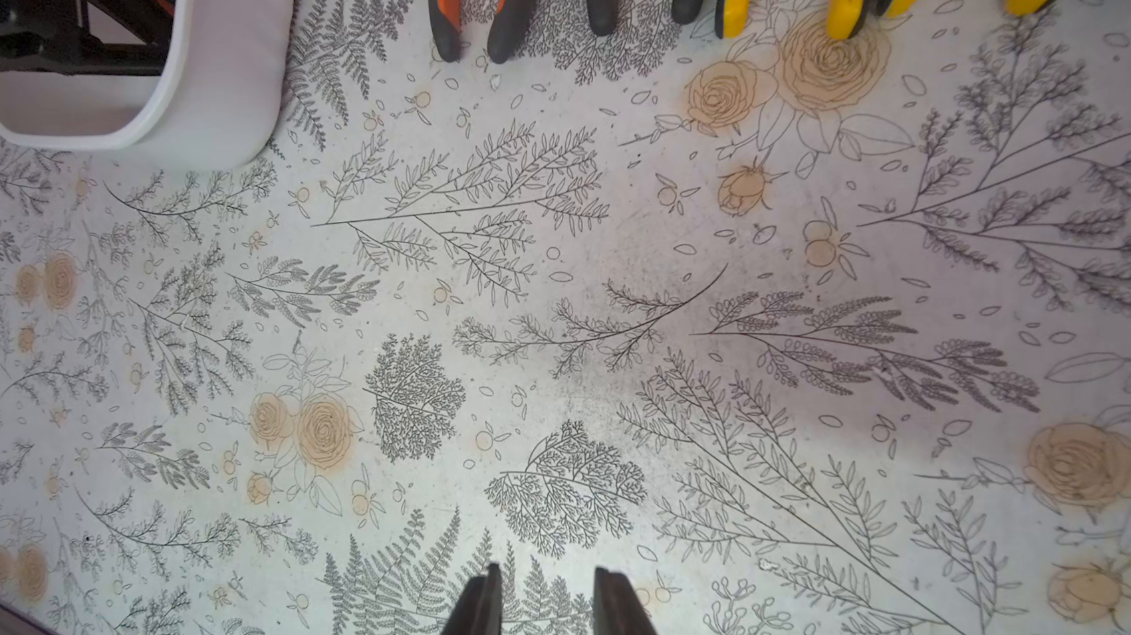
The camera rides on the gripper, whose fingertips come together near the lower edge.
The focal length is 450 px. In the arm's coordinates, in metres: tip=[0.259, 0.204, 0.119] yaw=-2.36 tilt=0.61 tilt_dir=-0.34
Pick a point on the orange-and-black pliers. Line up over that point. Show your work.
Orange-and-black pliers: at (513, 16)
Spot straight below the gripper: (616, 491)
Gap right in the picture ≈ -0.043 m
Gap up in the picture ≈ 0.203 m
Picture right, in the arm's axes = (cos(yaw), sin(yaw)) = (cos(-2.36), sin(-2.36)) = (-0.710, -0.704)
Picture up, in the arm's axes = (-sin(yaw), cos(yaw)) = (0.704, -0.710)
Move = gap right × picture right + gap up × picture up = -0.043 × (-0.710, -0.704) + 0.203 × (0.704, -0.710) = (0.173, -0.114) m
Target = tip + move = (0.259, 0.204) + (0.173, -0.114) = (0.432, 0.090) m
Length of the move = √(0.173² + (-0.114)²) = 0.207 m
Lined up before the move (within 0.02 m)? 0.207 ≥ 0.02, so no
